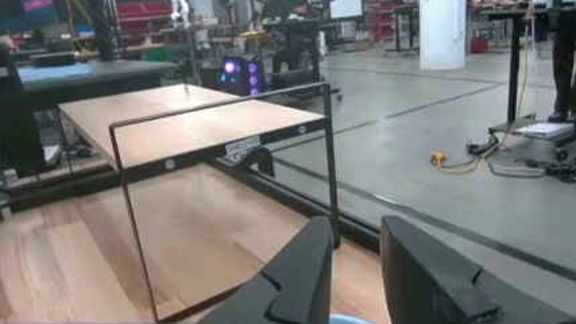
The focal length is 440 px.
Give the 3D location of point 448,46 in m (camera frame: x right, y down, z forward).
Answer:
(1.894, -1.358, 5.033)

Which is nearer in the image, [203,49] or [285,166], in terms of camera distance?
[285,166]

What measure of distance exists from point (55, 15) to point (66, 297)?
0.668 m

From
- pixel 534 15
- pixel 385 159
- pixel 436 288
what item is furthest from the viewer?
pixel 385 159

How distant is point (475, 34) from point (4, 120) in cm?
576.0

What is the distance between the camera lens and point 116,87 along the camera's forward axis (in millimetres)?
1109

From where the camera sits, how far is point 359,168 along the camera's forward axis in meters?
3.201

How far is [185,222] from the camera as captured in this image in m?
0.592

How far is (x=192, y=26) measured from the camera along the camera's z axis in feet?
15.499

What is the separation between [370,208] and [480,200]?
651 millimetres

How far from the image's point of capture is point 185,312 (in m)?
0.410

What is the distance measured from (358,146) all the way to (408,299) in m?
3.594

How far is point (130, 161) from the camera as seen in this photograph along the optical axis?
0.361 m

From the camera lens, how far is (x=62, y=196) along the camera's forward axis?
2.320 ft

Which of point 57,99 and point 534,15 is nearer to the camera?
point 57,99

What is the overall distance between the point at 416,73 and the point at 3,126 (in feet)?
16.789

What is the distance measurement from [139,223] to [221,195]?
12.5cm

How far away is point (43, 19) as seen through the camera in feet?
3.065

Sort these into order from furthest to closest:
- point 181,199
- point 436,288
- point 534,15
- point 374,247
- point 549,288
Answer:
point 534,15 → point 549,288 → point 181,199 → point 374,247 → point 436,288

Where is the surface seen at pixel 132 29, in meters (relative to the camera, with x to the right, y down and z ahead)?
(-1.596, -1.376, 4.598)

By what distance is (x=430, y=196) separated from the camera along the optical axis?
2615 mm

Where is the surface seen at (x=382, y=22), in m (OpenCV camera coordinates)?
(1.203, -1.770, 5.468)

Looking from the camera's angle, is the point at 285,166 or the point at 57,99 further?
the point at 285,166
